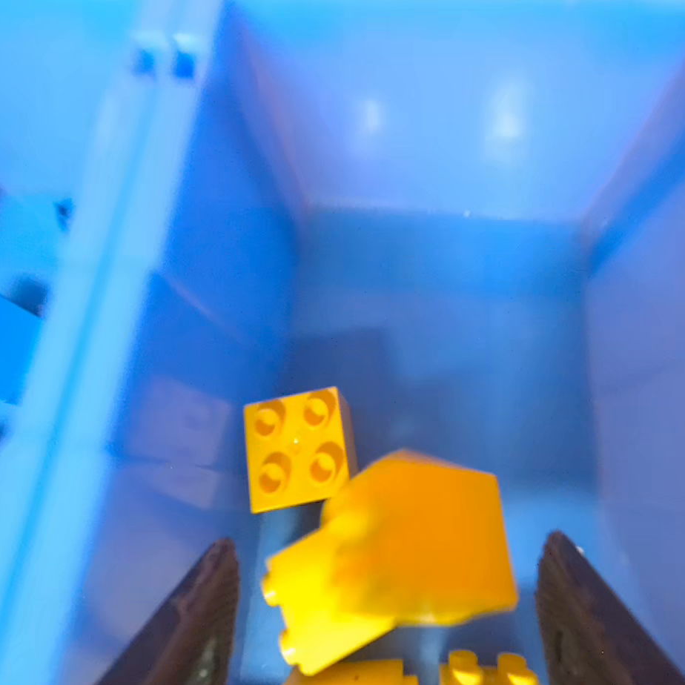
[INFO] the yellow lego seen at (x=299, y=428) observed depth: 16.3 cm
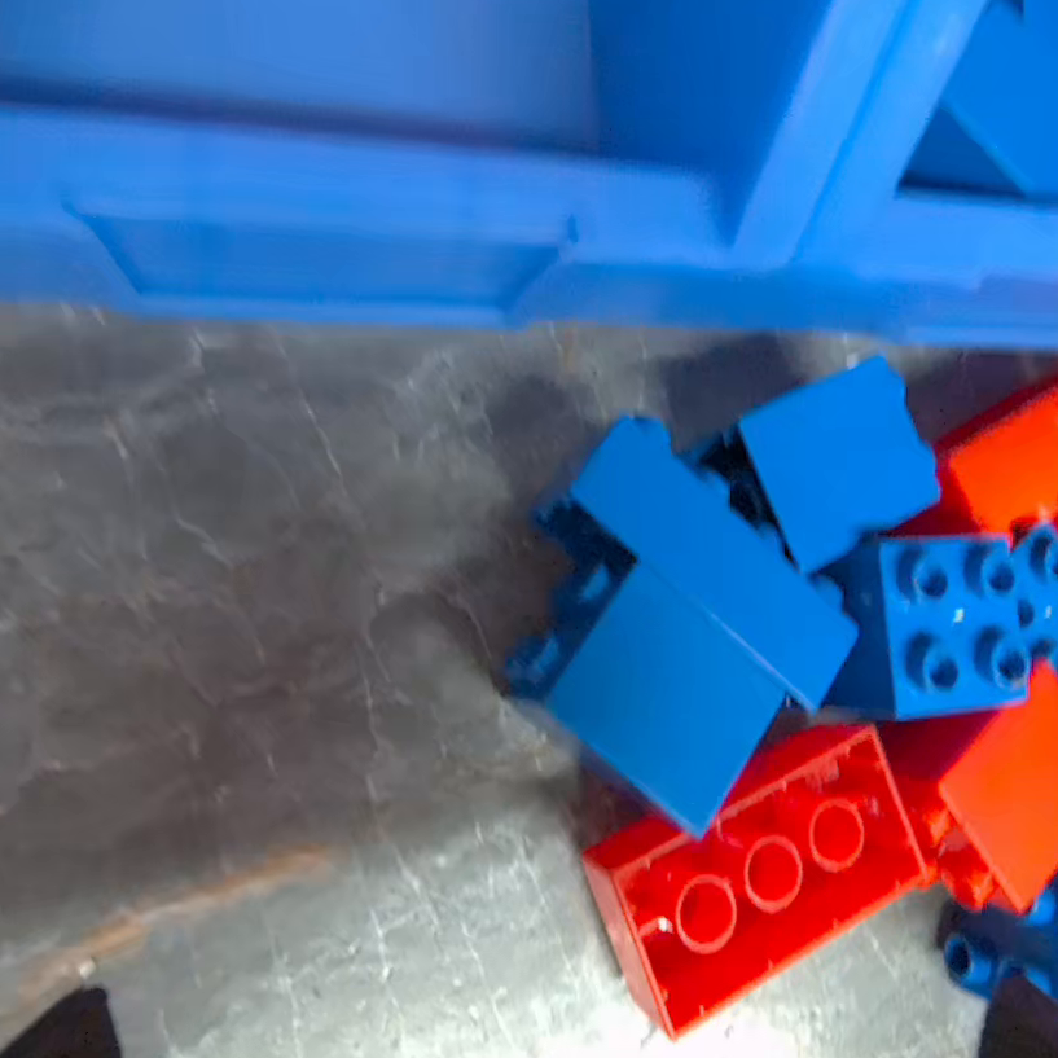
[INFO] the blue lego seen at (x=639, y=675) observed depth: 16.1 cm
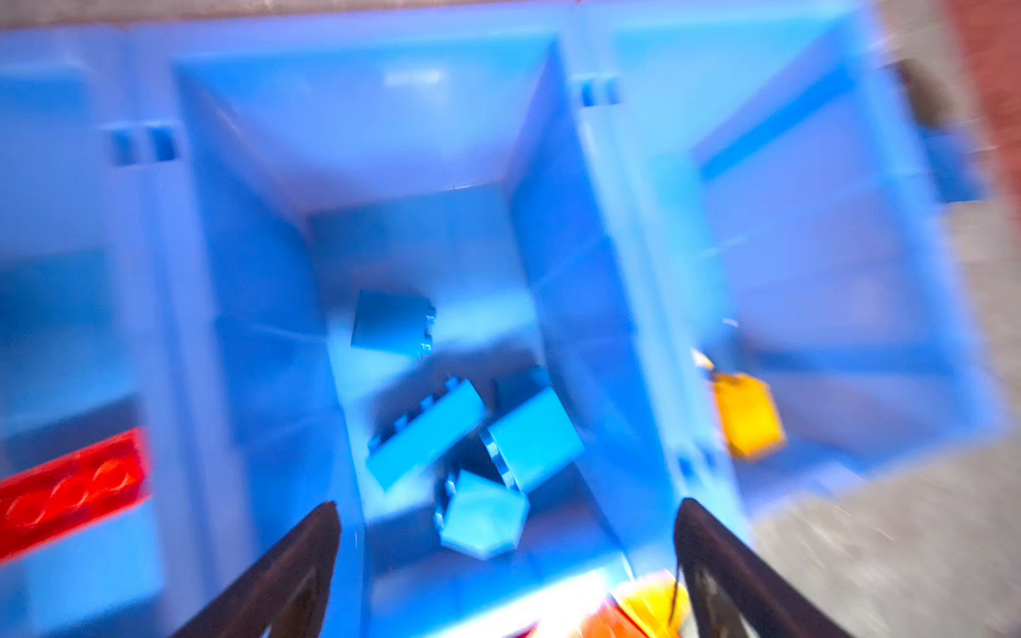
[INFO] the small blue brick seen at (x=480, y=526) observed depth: 18.6 cm
